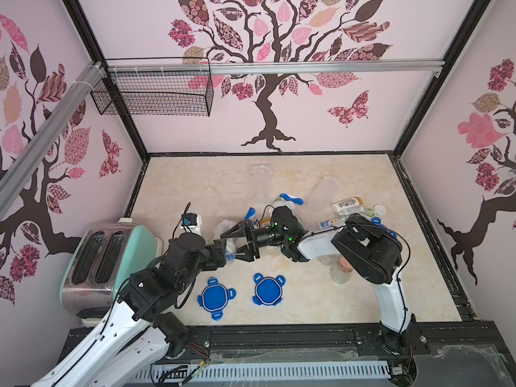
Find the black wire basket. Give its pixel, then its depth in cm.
(182, 92), 81.8 cm
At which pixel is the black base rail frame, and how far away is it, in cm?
(416, 352), 74.0 cm
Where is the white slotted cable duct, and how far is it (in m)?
(213, 369), 0.717 m
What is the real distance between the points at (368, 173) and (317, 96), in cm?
40.8
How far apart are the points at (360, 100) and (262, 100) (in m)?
0.406
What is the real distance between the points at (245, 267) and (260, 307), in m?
0.137
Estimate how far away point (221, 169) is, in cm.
119.0
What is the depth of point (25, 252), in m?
0.645
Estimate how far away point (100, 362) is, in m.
0.432
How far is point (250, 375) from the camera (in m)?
0.710
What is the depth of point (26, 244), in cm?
64.5
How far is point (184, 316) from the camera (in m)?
0.804
